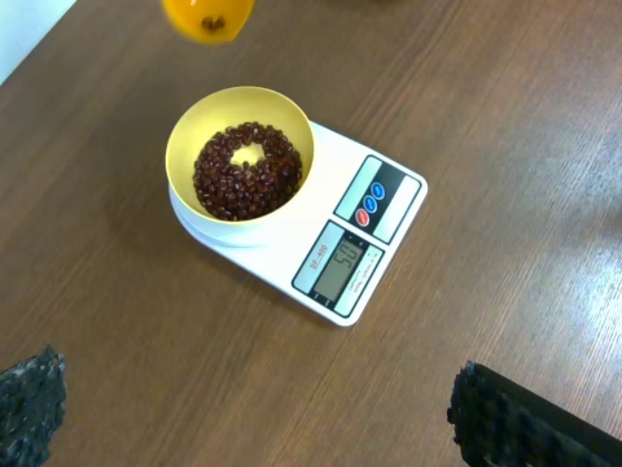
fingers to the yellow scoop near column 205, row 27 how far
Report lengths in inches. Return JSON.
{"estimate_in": 11}
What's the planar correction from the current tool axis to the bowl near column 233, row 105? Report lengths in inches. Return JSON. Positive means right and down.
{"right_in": -1, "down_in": 0}
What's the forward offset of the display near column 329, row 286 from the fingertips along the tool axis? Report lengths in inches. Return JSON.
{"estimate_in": 9}
